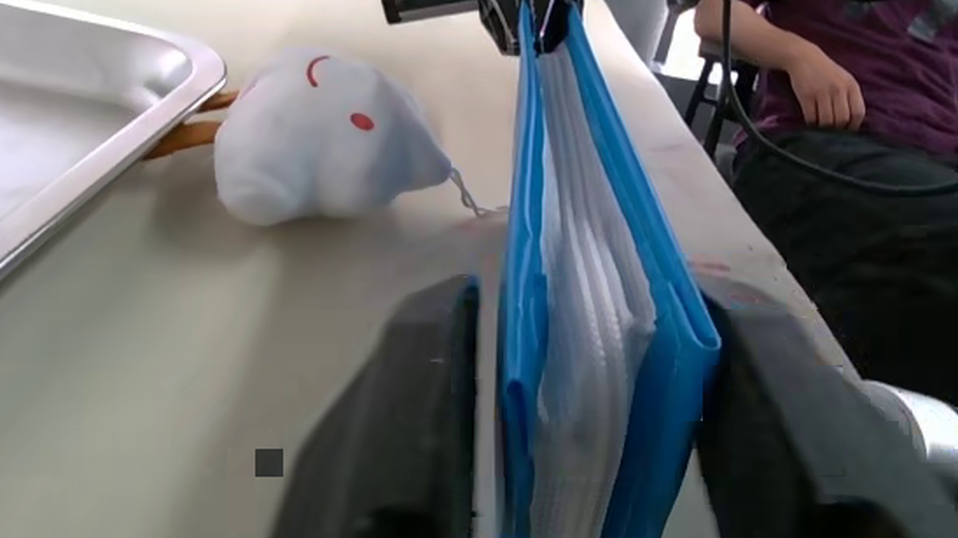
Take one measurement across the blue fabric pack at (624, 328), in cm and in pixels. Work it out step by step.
Physical span ~ 2.5 cm
Edges: (500, 325), (715, 331)
Span in pixels = sqrt((715 - 500)**2 + (331 - 325)**2) = 215 px
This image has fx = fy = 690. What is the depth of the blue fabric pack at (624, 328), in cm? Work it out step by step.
Depth = focal length * physical span / span in pixels = 690 * 2.5 / 215 = 8.0 cm
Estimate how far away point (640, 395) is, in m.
0.080
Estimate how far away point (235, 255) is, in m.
0.205
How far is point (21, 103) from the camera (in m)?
0.263
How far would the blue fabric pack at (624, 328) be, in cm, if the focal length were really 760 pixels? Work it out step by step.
Depth = focal length * physical span / span in pixels = 760 * 2.5 / 215 = 8.8 cm
